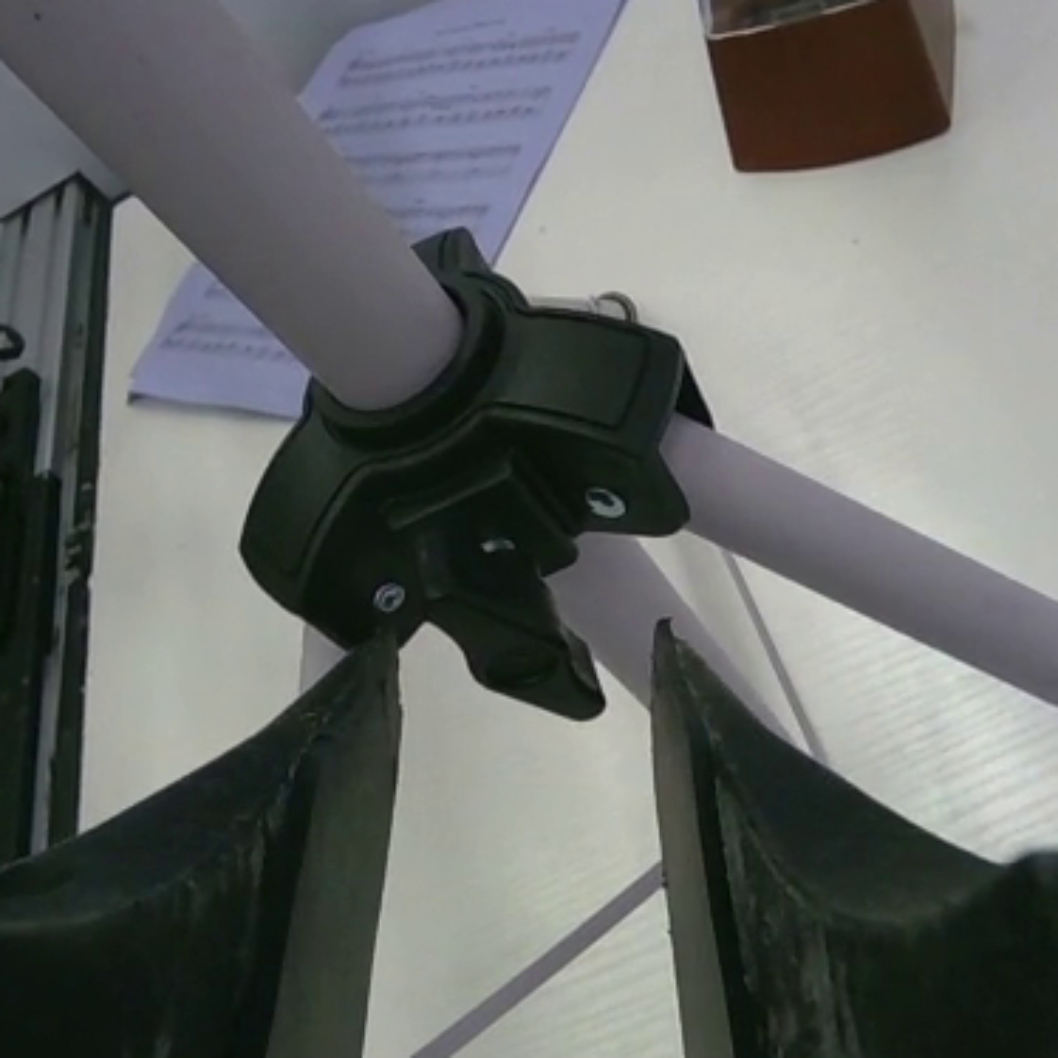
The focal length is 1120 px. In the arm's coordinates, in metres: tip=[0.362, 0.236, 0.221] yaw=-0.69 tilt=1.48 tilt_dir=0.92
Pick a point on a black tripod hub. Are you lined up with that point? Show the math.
Black tripod hub: at (465, 439)
Spot straight below the gripper: (525, 664)
Gap right in the picture ≈ 0.006 m (as if seen from straight overhead; perspective puts the point's pixel left of the landing spot)
Gap up in the picture ≈ 0.015 m
Picture right, in the arm's axes = (cos(yaw), sin(yaw)) = (cos(-0.69), sin(-0.69)) = (0.771, -0.637)
Picture up, in the arm's axes = (-sin(yaw), cos(yaw)) = (0.637, 0.771)
Move = gap right · picture right + gap up · picture up = 0.006 · (0.771, -0.637) + 0.015 · (0.637, 0.771) = (0.014, 0.008) m
Target = tip + move = (0.362, 0.236) + (0.014, 0.008) = (0.376, 0.244) m
Distance to move = √(0.014² + 0.008²) = 0.016 m
Lined up (within 0.02 m)? 0.016 < 0.02, so yes
